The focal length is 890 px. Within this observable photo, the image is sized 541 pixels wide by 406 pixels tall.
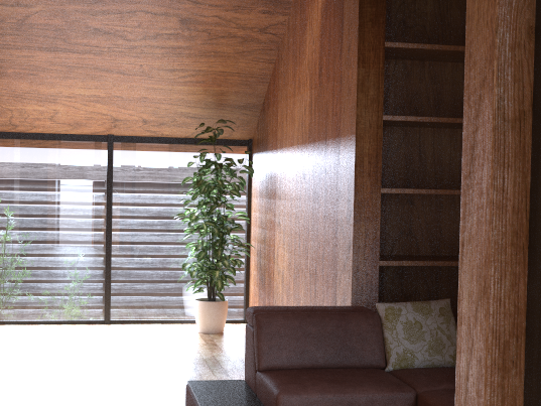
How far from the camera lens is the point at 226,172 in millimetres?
7303

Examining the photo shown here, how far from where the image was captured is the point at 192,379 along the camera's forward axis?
5.30m

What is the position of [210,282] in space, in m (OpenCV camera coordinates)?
(-0.48, 0.63, 7.06)

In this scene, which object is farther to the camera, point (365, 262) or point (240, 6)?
point (240, 6)

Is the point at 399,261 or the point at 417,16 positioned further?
the point at 417,16

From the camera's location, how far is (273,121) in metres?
6.69

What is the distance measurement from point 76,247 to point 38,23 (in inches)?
78.5

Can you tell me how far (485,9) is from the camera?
1223 mm

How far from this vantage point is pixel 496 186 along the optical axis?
1.19m

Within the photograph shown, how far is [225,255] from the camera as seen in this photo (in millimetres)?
7228

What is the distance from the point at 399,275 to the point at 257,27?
2.21 metres

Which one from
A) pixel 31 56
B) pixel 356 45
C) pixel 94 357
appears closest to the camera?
pixel 356 45

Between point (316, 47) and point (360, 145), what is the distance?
106cm

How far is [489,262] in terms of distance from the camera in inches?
47.0

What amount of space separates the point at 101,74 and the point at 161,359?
2184 mm

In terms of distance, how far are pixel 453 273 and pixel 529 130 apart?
4080 millimetres

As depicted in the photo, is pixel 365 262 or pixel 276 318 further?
pixel 365 262

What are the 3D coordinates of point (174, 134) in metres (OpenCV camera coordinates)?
(-0.79, -0.57, 7.39)

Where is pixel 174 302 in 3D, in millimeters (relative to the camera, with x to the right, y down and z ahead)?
(-803, 837, 7470)

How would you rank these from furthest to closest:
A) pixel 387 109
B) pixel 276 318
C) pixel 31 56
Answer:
pixel 31 56
pixel 387 109
pixel 276 318

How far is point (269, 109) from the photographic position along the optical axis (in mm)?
6846

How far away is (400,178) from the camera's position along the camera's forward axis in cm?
511

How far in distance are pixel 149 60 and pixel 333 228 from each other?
2.31 m
